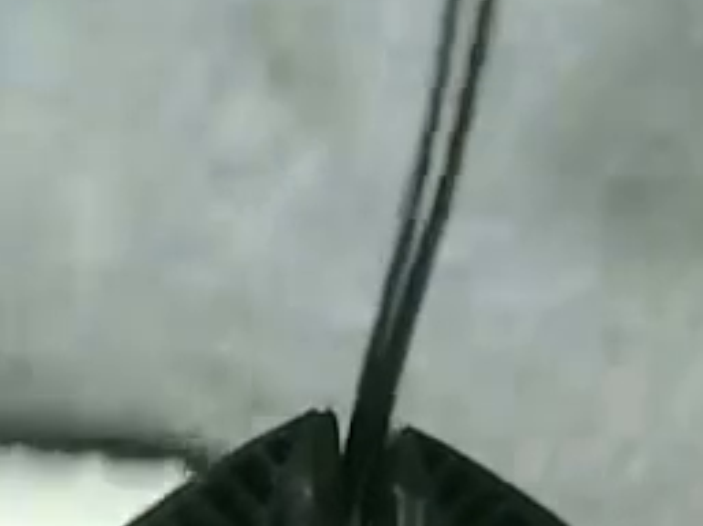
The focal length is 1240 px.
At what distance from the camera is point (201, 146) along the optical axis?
154mm

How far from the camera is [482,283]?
0.164 m

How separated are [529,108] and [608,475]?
0.078m

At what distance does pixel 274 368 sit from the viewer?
0.189 meters

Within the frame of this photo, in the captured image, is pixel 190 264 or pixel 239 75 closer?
pixel 239 75

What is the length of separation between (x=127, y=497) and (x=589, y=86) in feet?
0.407

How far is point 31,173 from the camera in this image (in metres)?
0.164

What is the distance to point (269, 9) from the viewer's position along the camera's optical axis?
13.5 centimetres

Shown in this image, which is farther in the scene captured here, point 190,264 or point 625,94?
point 190,264

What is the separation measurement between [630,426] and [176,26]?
9.0cm

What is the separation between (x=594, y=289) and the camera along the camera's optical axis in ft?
0.526

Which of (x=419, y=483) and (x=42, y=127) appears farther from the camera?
(x=42, y=127)

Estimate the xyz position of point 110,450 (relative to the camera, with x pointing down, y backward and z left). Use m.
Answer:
(0.033, -0.219, 0.042)

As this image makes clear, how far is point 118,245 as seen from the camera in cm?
17.2

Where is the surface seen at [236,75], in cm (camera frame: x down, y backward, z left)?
(-2.2, -14.3, 1.3)

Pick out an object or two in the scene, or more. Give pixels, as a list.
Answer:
- black cord (455,127)

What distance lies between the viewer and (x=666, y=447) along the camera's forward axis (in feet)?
0.609
